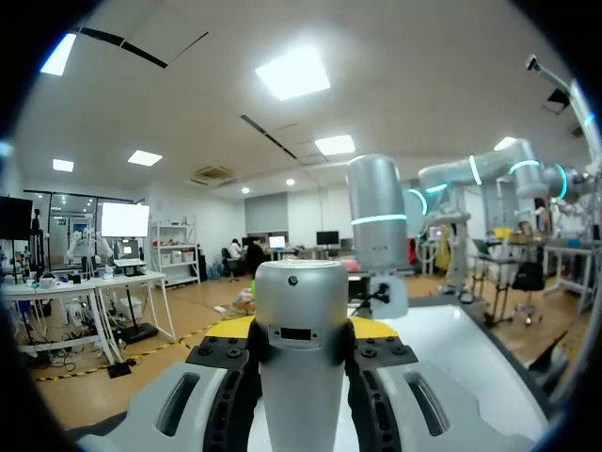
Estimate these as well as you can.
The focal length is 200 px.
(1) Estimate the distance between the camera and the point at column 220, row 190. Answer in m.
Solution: 5.08
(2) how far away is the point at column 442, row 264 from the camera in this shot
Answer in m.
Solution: 3.53
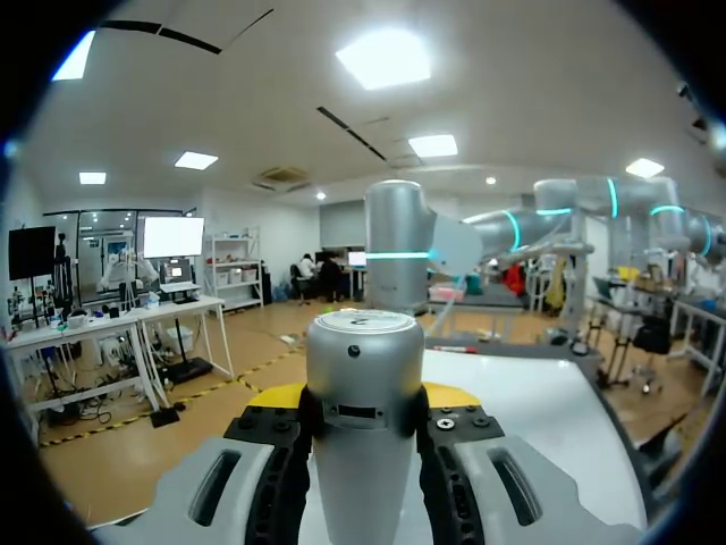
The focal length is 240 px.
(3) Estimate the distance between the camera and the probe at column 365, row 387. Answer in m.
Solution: 0.08
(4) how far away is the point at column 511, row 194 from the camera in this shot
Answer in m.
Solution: 4.32
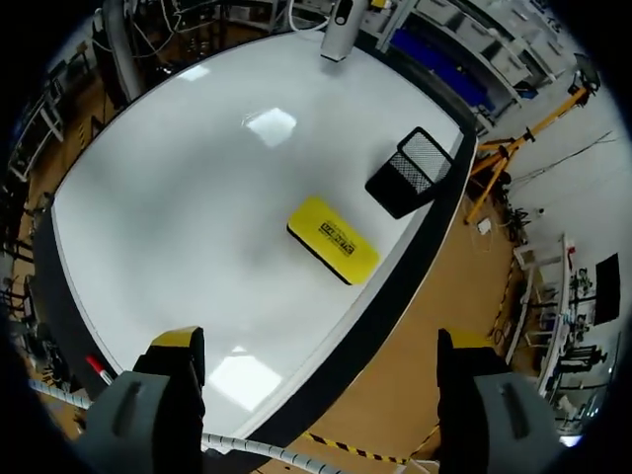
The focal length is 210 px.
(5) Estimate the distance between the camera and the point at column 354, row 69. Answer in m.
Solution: 0.38
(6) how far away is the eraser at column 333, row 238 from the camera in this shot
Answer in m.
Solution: 0.23
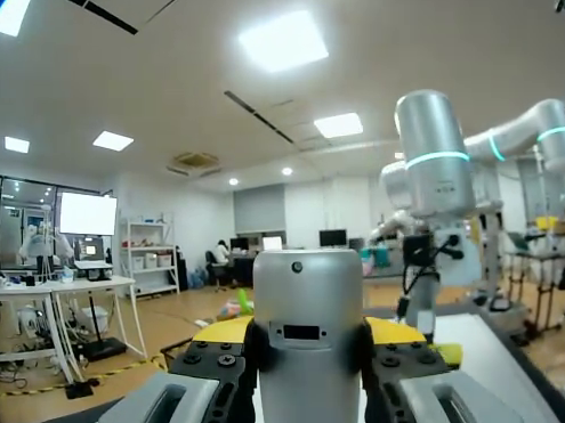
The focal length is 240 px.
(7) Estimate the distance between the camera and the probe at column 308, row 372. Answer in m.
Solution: 0.08
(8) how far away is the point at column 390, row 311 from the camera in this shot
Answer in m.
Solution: 0.69
